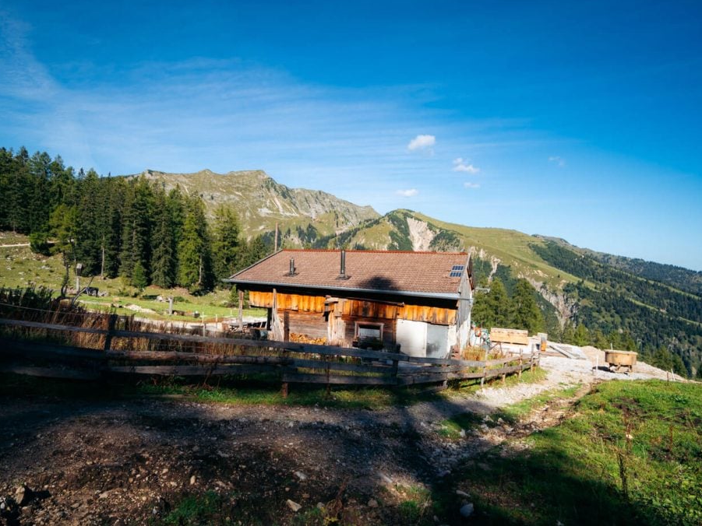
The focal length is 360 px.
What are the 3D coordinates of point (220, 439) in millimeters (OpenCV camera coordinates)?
(-2481, 3357, 6801)

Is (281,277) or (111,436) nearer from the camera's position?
(111,436)

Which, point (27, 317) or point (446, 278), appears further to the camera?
point (446, 278)

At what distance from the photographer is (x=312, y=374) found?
11134mm

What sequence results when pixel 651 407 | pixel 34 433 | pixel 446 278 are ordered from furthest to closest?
pixel 446 278, pixel 651 407, pixel 34 433

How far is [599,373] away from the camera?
91.0 ft

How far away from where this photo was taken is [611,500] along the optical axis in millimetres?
6884

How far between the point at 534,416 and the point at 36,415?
1470cm

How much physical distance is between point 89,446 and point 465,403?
11898 millimetres

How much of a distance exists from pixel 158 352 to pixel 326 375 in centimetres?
492

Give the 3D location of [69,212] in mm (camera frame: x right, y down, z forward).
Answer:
(-52430, -9296, 65387)

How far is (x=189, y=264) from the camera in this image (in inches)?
2485

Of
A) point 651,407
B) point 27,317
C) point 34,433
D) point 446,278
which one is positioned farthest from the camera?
point 446,278

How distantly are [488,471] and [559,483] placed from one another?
1305 mm

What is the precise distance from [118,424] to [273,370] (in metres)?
4.64

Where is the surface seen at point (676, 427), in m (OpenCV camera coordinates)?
(9.51, 4.83, 11.07)

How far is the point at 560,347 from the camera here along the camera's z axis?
1780 inches

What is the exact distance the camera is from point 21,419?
6.24 m

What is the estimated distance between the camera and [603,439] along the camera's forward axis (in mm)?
10383

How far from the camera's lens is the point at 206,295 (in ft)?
211

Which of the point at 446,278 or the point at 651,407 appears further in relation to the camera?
the point at 446,278

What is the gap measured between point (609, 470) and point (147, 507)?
30.1ft

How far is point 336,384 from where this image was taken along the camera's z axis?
41.6ft
